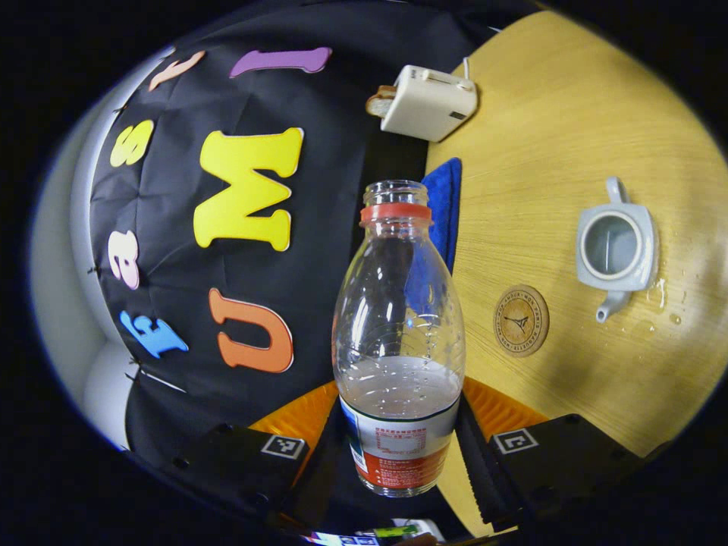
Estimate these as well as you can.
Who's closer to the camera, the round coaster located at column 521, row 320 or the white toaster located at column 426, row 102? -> The round coaster
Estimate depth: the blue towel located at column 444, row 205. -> Approx. 43.1 cm
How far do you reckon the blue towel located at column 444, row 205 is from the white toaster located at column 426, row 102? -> Approx. 23.1 cm
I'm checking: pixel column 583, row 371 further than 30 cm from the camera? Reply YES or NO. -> NO
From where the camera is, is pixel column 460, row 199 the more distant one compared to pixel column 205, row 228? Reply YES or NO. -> NO
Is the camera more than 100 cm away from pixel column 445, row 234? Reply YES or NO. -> NO
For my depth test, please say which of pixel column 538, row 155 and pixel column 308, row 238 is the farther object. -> Pixel column 308, row 238
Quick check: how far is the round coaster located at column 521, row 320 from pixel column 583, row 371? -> Approx. 11.2 cm
